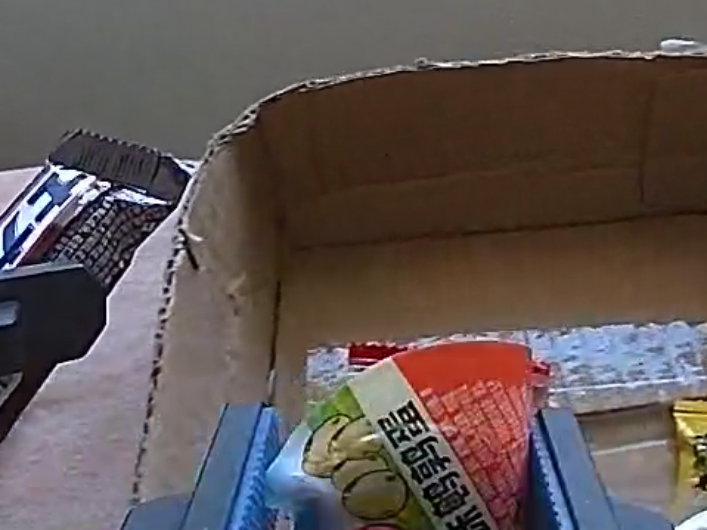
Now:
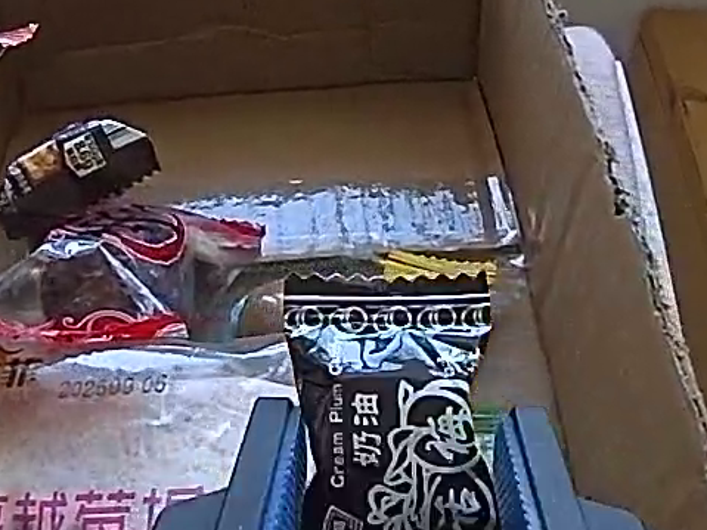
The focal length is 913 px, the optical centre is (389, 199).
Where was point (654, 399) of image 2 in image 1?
out of view
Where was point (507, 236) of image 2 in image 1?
out of view
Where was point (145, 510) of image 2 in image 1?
out of view
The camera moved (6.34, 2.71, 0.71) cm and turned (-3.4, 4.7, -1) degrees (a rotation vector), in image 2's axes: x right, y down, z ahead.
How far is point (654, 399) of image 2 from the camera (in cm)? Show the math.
In image 1: out of view, so can't triangulate
Depth ≈ 15.1 cm
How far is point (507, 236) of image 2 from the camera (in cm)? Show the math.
In image 1: out of view, so can't triangulate
Depth ≈ 23.9 cm
